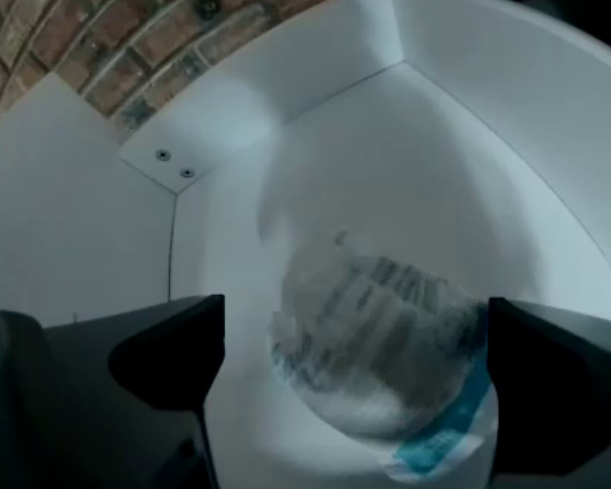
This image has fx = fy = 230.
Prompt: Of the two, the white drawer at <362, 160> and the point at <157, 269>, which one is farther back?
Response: point at <157, 269>

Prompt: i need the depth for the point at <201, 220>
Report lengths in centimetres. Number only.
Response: 22.4

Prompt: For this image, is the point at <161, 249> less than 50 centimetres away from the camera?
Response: yes

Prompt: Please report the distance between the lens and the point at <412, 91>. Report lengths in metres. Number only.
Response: 0.148

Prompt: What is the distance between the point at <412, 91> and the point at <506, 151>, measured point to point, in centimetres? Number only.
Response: 9.3

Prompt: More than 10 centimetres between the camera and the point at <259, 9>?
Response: yes

